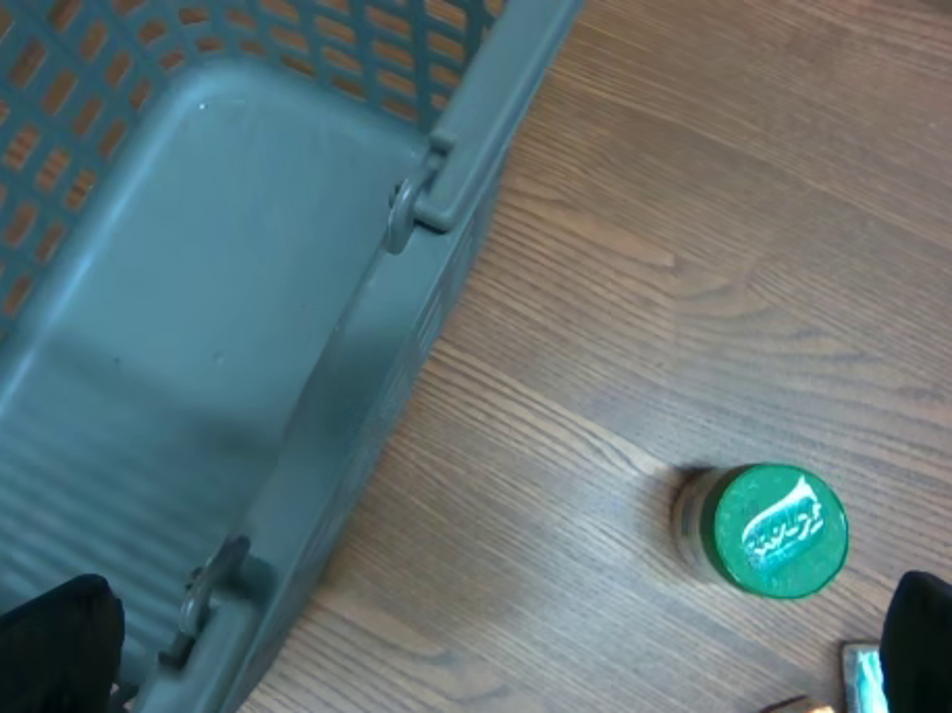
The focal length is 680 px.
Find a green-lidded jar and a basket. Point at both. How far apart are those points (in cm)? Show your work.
Green-lidded jar: at (757, 512), depth ≈ 32.6 cm
Basket: at (156, 194), depth ≈ 44.3 cm
Difference across the image ≈ 39.4 cm
Depth difference = 44.3 − 32.6 = 11.7 cm
Total distance = √(difference across the image² + depth difference²) = √(39.4² + 11.7²) = 41.1 cm
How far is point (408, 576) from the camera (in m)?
0.41
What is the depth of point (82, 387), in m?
0.42
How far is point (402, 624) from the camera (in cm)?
40.3
